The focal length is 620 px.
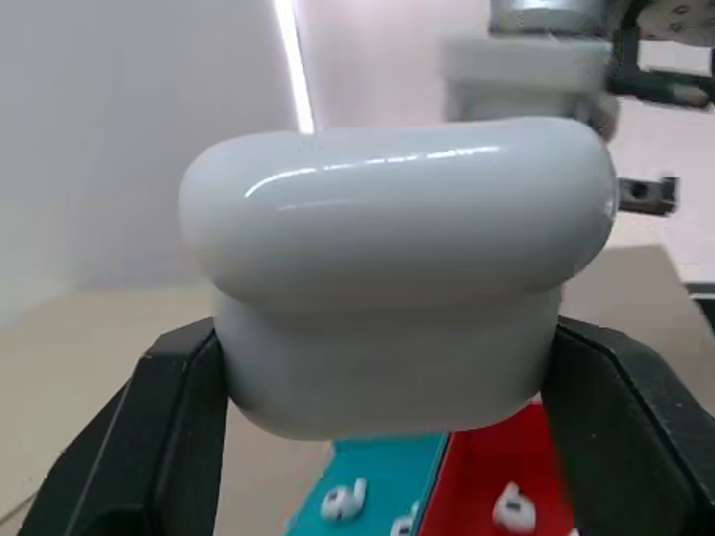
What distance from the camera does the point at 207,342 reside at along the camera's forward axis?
8.7 cm

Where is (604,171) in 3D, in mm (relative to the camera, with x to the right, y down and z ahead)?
(30, -12, 77)

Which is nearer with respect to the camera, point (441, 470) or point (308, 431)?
point (308, 431)

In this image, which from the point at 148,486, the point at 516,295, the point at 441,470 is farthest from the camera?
the point at 441,470

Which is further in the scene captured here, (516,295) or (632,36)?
(632,36)

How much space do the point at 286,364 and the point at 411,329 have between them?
1.8cm

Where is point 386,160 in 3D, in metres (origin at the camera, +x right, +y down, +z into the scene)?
(0.003, -0.013, 0.075)

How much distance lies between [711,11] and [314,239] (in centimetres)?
28.9

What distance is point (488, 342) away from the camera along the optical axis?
87mm

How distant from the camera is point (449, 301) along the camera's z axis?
8.0 cm

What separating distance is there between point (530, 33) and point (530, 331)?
195 mm

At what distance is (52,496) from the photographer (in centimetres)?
5.9

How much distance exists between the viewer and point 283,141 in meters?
0.08

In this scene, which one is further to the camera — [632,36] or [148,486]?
[632,36]

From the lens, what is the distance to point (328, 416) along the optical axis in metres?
0.09

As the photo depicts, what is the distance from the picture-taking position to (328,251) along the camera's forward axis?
0.240ft

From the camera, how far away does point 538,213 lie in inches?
2.89

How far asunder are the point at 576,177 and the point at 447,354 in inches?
1.16

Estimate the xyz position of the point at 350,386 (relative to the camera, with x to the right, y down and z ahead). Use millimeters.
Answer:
(-1, 17, 90)

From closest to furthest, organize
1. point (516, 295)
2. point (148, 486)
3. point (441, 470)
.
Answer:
point (148, 486) < point (516, 295) < point (441, 470)

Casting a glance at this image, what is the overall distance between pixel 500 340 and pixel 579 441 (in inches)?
0.67

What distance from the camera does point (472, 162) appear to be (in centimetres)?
7.4
